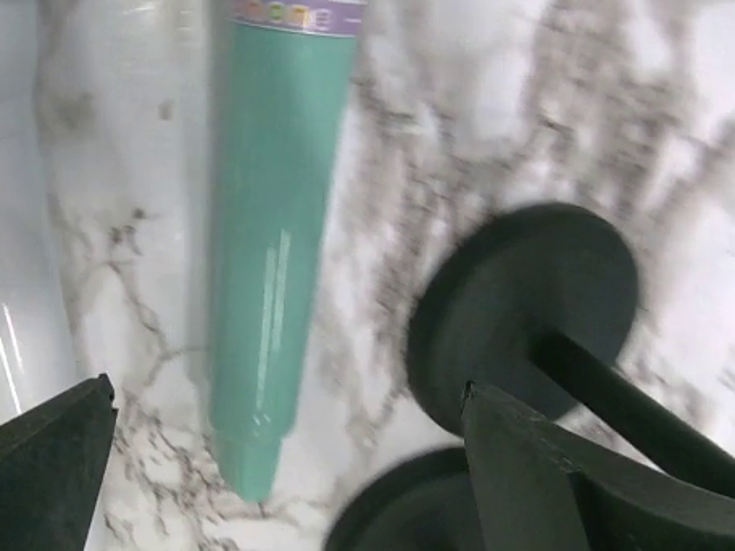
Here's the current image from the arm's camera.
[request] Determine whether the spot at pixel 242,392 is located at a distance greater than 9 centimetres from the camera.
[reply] yes
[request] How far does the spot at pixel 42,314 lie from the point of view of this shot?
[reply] 17.9 centimetres
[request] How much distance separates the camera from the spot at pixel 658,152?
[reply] 27.4 centimetres
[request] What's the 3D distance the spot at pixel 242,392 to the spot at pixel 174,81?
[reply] 10.1 centimetres
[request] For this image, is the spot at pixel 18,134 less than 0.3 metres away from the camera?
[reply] yes
